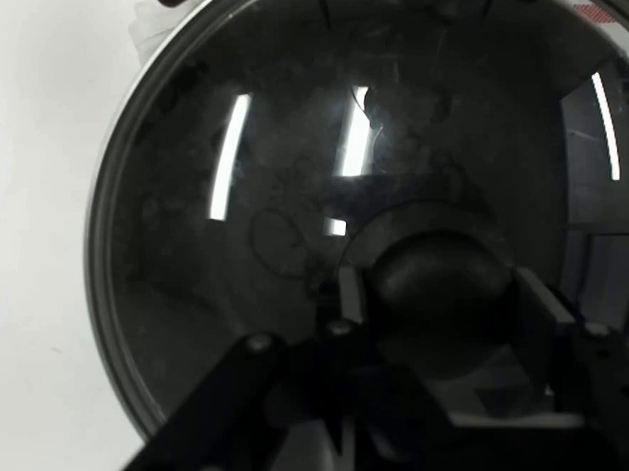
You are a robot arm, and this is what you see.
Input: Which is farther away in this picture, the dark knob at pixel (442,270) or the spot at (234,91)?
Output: spot at (234,91)
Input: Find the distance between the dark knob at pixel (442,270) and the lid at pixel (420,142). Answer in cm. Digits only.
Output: 7.9
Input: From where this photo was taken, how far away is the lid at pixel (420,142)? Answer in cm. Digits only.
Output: 21.4
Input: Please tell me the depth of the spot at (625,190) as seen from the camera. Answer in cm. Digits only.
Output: 20.7
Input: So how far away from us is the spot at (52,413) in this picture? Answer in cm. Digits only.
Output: 35.2
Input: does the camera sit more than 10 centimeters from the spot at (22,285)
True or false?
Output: true
